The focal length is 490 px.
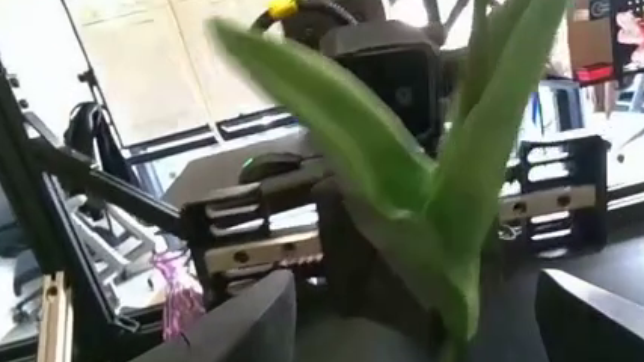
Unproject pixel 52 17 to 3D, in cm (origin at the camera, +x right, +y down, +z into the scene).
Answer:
(-140.5, -85.4, 279.7)

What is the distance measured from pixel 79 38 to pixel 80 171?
2.686m

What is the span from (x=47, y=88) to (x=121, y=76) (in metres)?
0.370

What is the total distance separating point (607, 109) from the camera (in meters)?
2.997

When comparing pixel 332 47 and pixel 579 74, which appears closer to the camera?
pixel 332 47

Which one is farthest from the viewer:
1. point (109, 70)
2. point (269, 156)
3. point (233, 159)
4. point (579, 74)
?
point (109, 70)

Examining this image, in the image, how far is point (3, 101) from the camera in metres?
0.481

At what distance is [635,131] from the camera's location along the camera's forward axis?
3.012 metres

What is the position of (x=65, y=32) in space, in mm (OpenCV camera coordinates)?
(-1349, -784, 2816)

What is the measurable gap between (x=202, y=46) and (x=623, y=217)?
266.9 cm

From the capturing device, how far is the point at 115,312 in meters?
0.538

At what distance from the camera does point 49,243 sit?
1.661 feet

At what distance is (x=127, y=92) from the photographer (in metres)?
2.907

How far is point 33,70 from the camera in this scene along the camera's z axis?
2.799 m

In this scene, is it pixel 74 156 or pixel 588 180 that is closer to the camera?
pixel 588 180

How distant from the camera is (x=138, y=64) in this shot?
2.884 metres

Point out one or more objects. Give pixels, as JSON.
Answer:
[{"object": "leaves", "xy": [454, 192]}]

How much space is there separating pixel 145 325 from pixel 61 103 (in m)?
2.640
